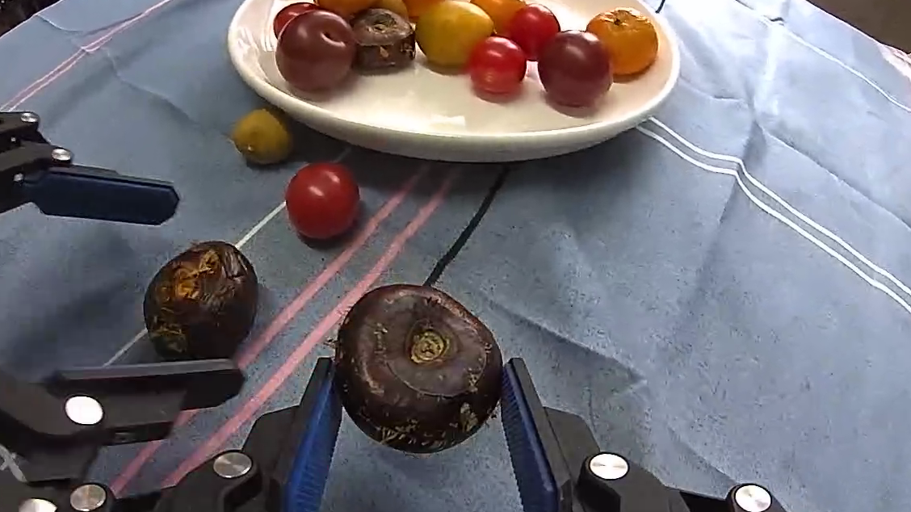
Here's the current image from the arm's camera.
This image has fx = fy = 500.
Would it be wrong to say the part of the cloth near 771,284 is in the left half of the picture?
yes
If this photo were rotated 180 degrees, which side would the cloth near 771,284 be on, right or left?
left
